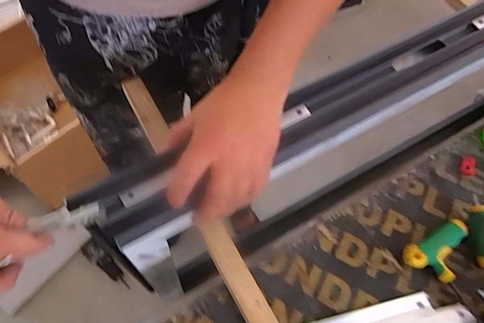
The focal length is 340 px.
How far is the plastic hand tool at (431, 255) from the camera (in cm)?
37.1
